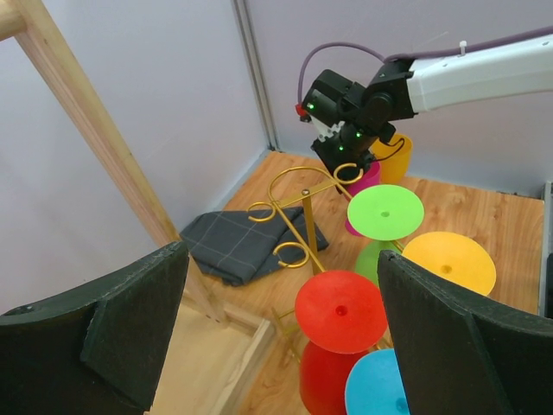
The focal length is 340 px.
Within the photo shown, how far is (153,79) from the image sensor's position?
0.670 meters

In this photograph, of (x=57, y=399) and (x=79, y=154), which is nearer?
(x=57, y=399)

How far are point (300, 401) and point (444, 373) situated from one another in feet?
1.722

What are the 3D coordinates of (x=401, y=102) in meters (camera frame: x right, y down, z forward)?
(0.154, -0.140, 0.434)

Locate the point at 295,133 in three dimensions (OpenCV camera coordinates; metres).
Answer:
(0.040, -0.234, 1.031)

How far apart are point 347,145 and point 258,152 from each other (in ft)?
1.825

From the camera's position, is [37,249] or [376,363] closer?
[376,363]

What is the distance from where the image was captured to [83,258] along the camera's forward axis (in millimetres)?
631

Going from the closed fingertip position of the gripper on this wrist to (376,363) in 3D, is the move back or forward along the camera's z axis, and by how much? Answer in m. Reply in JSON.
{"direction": "forward", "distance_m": 0.088}

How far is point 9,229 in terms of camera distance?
51.4cm

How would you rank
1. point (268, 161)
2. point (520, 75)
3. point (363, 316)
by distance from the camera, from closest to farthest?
point (363, 316) < point (520, 75) < point (268, 161)

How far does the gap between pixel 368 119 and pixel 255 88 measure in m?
0.566

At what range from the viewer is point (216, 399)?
1.842 feet

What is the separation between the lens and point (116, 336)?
8.7 centimetres

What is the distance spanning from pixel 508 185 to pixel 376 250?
61.9 cm

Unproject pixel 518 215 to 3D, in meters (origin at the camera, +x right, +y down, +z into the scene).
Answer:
(0.505, 0.011, 0.711)

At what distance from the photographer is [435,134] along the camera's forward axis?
2.659ft

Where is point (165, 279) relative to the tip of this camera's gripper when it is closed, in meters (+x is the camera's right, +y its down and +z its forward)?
(-0.042, 0.007, -0.027)

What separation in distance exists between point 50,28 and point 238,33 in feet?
2.120

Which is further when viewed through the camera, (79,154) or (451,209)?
(451,209)

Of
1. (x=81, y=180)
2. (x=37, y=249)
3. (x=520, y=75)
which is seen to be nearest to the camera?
(x=520, y=75)

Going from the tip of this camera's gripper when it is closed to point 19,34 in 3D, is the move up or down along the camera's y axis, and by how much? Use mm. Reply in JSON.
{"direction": "up", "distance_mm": 170}

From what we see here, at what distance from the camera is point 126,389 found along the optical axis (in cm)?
9.4

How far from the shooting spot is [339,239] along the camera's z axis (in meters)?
0.759

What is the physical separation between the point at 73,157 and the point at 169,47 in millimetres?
298

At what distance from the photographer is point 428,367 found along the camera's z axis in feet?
0.320

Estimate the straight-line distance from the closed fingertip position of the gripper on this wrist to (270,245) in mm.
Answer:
594
